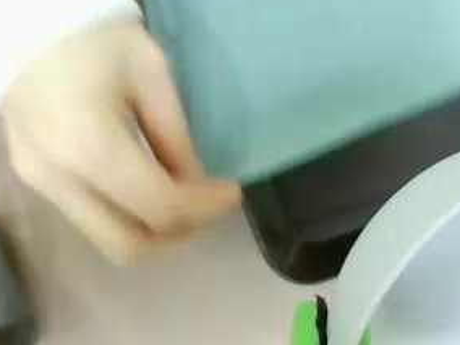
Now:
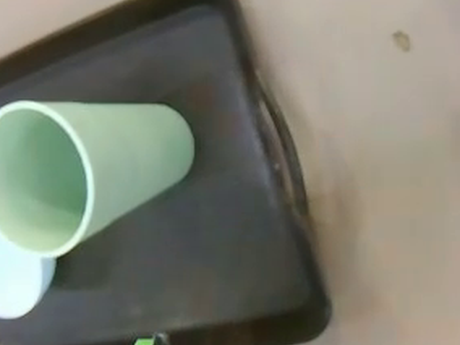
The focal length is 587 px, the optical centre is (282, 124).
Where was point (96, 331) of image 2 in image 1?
out of view
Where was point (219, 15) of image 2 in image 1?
out of view
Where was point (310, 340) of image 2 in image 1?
out of view
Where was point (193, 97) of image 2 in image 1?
out of view
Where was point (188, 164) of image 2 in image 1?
out of view
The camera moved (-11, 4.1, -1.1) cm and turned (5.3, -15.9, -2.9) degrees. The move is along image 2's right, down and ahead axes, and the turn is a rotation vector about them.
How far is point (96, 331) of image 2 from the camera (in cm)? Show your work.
Match in image 1: out of view, so can't triangulate
Estimated depth ~ 45.7 cm
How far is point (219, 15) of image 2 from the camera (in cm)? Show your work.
Match in image 1: out of view, so can't triangulate
Estimated depth ~ 42.1 cm
